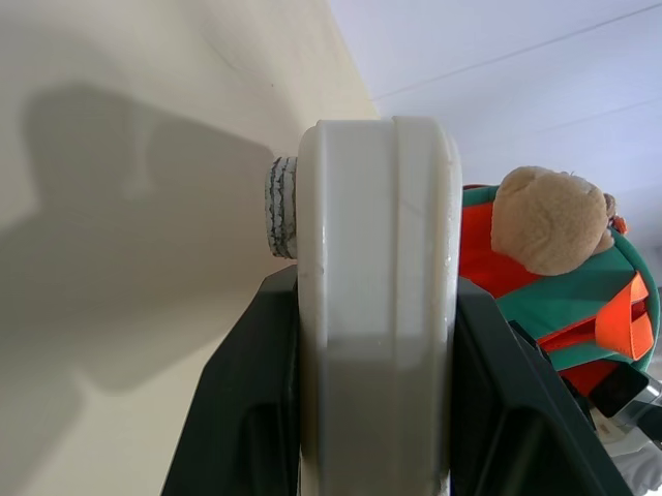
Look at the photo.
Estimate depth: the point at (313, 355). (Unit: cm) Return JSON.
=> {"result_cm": 6.8}
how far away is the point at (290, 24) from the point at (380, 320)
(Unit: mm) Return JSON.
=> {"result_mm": 343}
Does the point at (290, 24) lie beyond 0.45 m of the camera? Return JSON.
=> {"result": false}
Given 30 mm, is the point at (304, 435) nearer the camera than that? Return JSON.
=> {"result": false}
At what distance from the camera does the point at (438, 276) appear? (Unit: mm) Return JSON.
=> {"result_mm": 67}
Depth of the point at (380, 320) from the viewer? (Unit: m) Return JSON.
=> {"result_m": 0.067}
